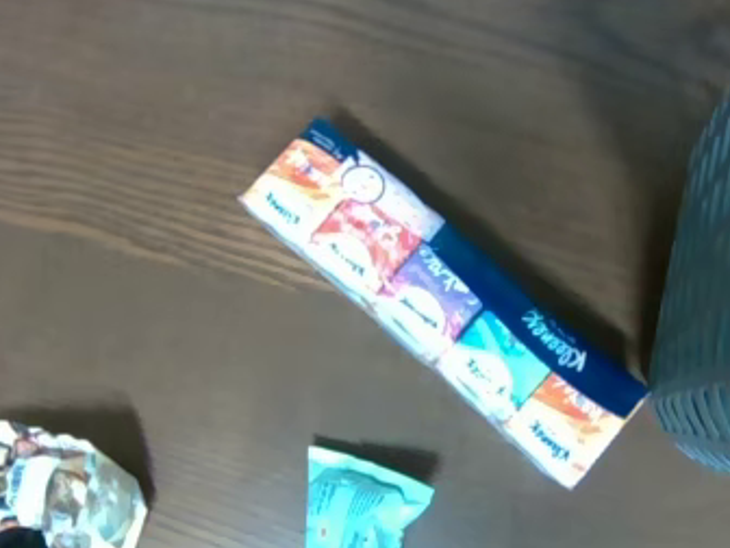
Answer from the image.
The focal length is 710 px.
Would you say point (303, 105) sits under 90 cm away from the camera? yes
For this image, determine the depth of the long tissue multipack at (437, 299). (in cm) 42.0 cm.
Report the depth value at point (294, 416). (in cm) Depth: 47.1 cm.
If I'm looking through this camera, how far away is point (179, 118) in cm? Depth: 53.3 cm.
